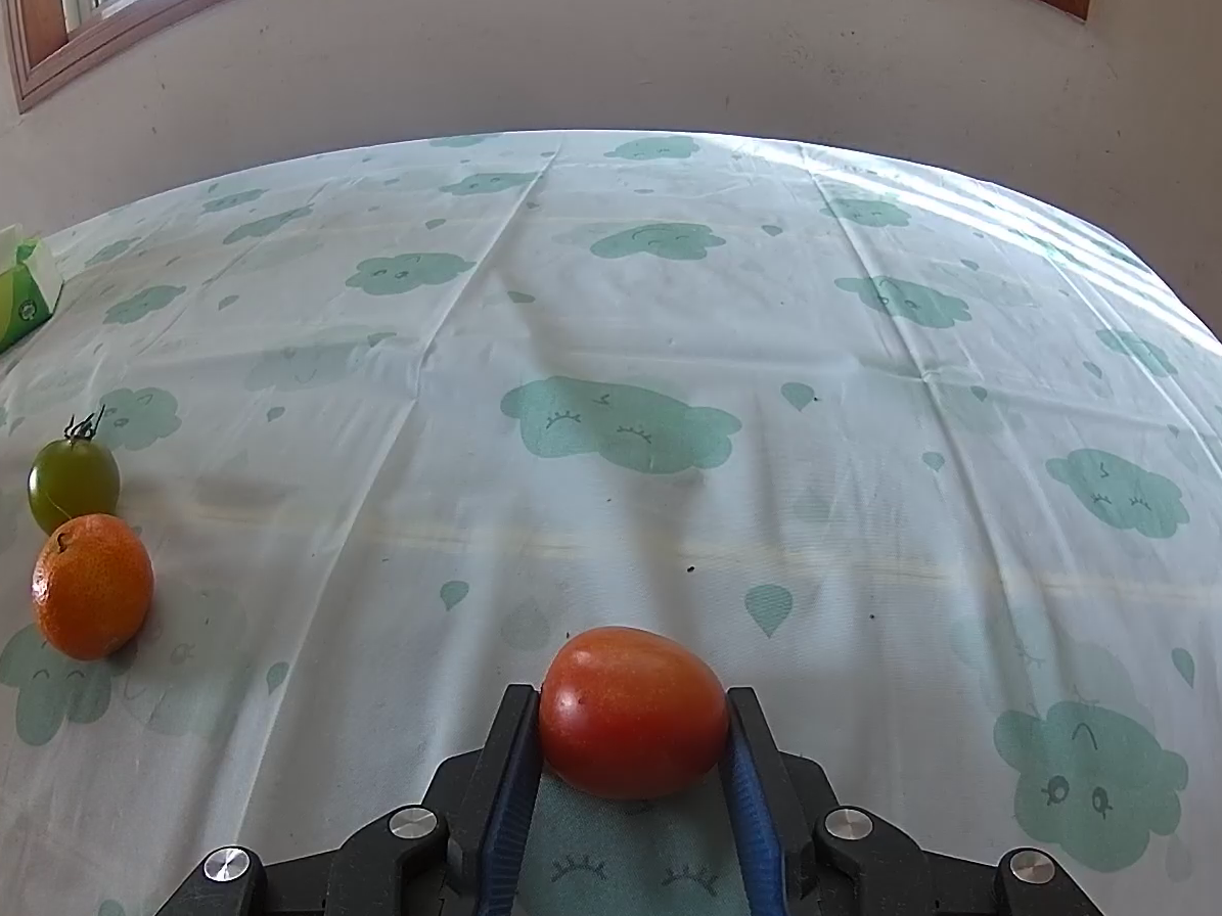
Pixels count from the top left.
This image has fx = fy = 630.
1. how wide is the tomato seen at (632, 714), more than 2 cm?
Yes.
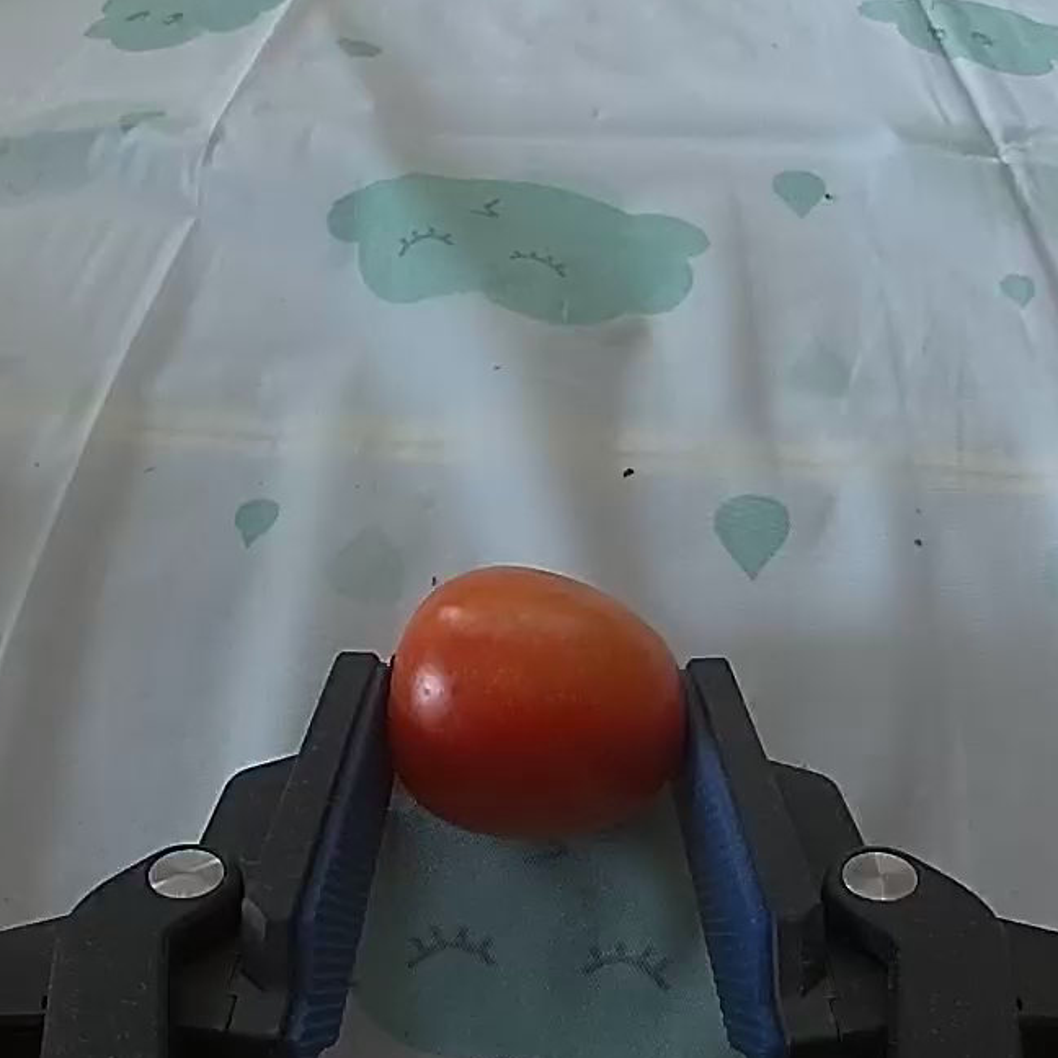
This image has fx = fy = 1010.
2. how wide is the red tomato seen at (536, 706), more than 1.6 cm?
Yes.
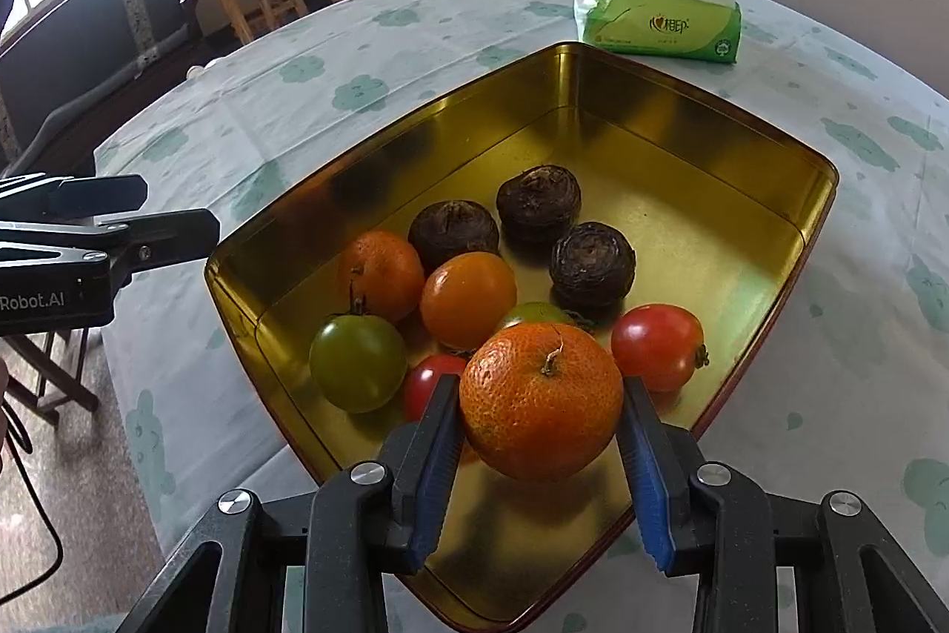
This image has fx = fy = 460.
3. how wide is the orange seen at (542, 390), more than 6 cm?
No.
